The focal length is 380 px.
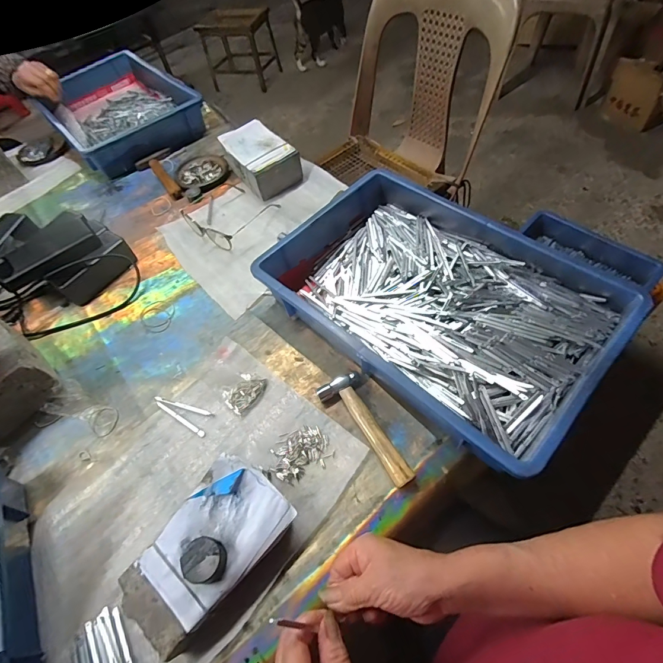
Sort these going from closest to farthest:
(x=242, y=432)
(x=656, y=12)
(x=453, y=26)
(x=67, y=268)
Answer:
(x=242, y=432), (x=67, y=268), (x=453, y=26), (x=656, y=12)

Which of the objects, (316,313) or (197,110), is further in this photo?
(197,110)

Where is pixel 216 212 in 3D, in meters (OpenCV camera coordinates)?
(-0.221, -0.228, 0.724)

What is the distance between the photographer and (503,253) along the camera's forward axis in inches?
21.43

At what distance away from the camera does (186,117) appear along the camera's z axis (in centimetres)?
81.9

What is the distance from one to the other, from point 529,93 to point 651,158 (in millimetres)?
594

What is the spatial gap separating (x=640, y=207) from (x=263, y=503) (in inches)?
62.38

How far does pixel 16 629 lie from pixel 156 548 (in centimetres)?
13.0

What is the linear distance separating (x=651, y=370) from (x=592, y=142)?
1017 mm

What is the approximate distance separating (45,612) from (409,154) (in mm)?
1103

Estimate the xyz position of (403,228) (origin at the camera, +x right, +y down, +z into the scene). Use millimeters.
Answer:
(116, -166, 608)

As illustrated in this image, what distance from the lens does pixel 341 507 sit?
0.426m

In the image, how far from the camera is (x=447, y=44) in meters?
0.805

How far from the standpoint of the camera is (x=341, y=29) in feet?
6.560

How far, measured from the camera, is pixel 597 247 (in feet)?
2.798

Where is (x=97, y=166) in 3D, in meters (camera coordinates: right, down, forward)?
(-0.482, -0.341, 0.777)

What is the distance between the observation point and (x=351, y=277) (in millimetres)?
587

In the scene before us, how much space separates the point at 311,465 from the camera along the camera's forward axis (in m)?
0.456

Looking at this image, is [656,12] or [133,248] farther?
[656,12]

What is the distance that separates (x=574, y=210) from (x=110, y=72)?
4.890ft

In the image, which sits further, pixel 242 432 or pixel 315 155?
pixel 315 155

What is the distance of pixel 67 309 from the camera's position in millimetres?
628

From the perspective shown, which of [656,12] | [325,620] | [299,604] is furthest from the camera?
[656,12]
